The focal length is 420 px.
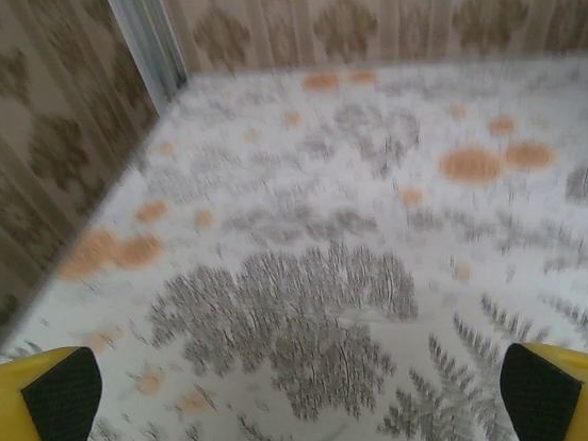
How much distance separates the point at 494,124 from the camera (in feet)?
1.06

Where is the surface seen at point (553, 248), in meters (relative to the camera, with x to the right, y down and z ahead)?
(0.149, 0.016, 0.238)

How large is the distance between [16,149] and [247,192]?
7.54 inches

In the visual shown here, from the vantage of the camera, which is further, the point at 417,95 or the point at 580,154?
the point at 417,95

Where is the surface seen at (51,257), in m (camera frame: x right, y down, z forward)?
(-0.215, 0.033, 0.365)

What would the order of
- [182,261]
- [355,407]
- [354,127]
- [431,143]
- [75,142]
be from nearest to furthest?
[355,407] < [182,261] < [431,143] < [354,127] < [75,142]

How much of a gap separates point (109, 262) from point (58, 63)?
0.20 metres

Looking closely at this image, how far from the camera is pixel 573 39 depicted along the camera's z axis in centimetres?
40.0

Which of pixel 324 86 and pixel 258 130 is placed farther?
pixel 324 86

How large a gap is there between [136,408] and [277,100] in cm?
29.1

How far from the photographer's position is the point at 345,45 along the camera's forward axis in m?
0.45

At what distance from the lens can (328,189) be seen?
302 millimetres

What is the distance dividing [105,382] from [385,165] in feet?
0.75

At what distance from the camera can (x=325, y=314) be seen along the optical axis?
0.762ft

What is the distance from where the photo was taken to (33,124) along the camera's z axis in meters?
0.34

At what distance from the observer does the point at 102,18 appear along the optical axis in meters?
0.41

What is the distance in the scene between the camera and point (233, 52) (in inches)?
19.02

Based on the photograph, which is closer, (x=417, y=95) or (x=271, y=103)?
(x=417, y=95)

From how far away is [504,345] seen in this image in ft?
0.67

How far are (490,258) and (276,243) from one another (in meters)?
0.13

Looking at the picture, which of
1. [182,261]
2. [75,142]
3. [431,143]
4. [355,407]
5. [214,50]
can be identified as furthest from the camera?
[214,50]

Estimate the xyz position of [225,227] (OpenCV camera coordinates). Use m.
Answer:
(-0.048, 0.005, 0.292)

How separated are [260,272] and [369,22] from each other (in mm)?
309
